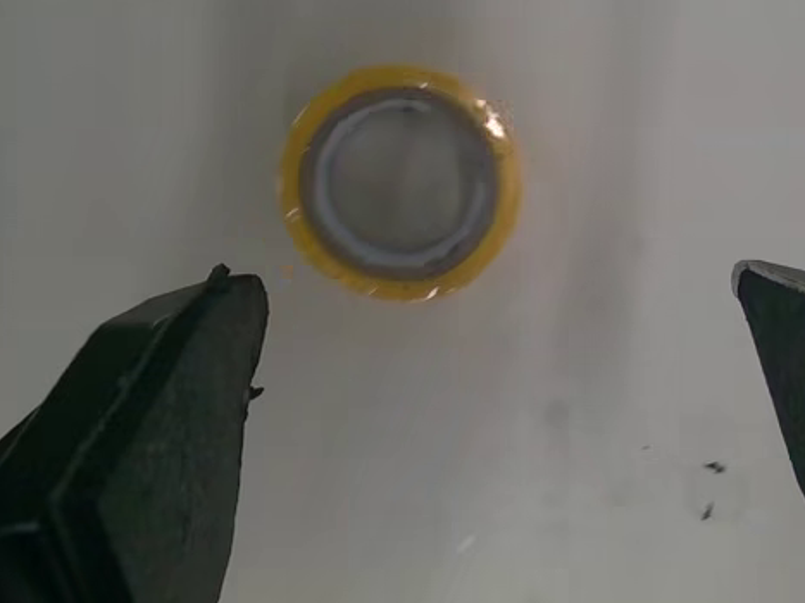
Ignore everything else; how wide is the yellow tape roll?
approx. 0.047 m

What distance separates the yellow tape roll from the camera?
approx. 0.132 m

